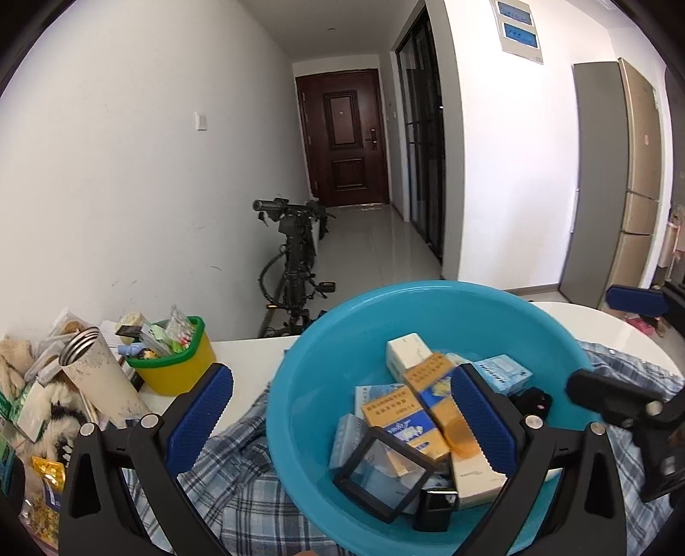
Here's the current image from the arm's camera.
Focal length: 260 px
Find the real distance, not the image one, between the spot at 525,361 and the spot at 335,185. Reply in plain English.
The distance is about 397 centimeters.
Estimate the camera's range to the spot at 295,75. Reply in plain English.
Its depth is about 292 centimeters.
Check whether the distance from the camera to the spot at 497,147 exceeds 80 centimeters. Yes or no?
Yes
